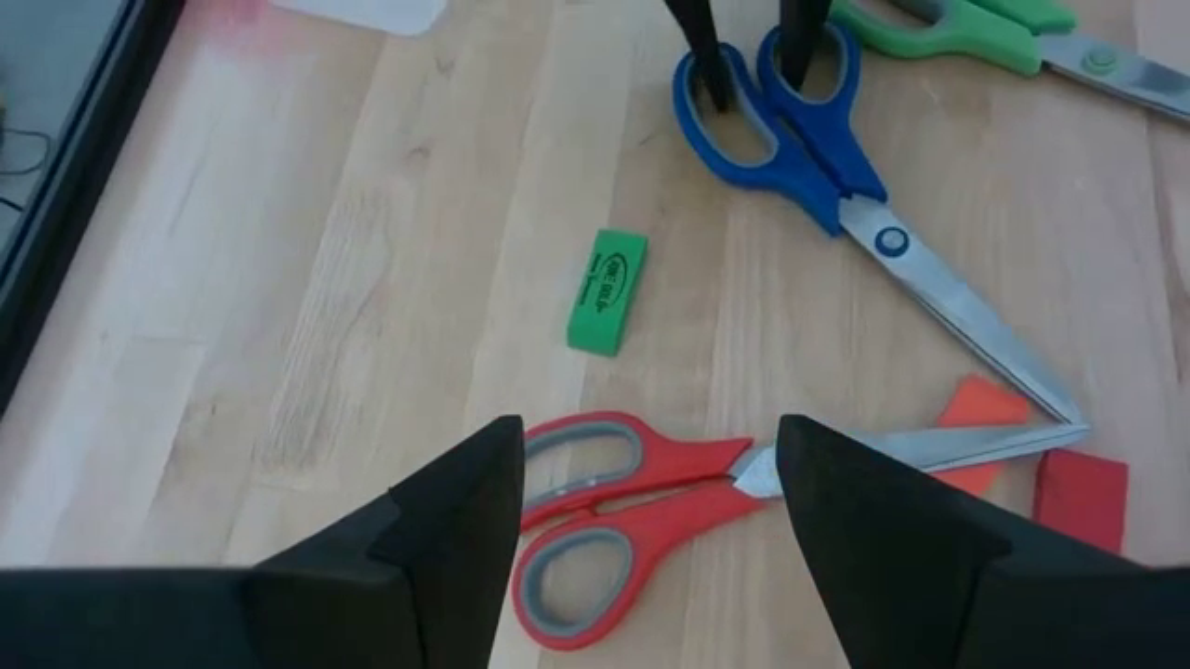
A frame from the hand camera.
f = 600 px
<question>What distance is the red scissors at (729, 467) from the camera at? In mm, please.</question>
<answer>199</answer>
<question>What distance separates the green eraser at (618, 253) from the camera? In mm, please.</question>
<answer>234</answer>
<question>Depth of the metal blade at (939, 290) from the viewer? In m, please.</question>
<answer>0.200</answer>
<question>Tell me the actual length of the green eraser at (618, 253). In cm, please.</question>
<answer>4.9</answer>
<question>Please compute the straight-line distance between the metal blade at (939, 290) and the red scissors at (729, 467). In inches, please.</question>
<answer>3.6</answer>
